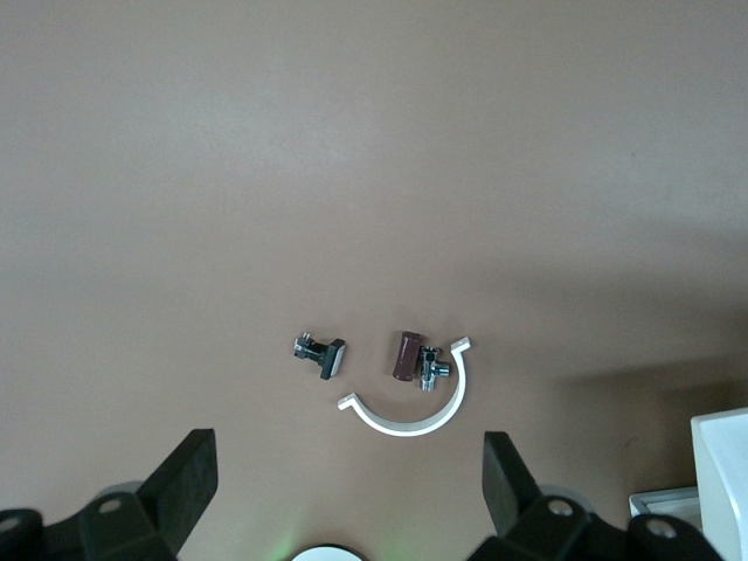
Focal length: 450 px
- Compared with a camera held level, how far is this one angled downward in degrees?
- Approx. 79 deg
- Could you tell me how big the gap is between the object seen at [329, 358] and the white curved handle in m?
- Approx. 0.039 m
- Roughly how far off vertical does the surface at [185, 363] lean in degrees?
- Approx. 90 deg
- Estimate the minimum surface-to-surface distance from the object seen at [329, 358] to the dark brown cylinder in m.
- Approx. 0.070 m
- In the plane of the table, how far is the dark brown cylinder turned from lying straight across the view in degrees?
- Approx. 75 deg
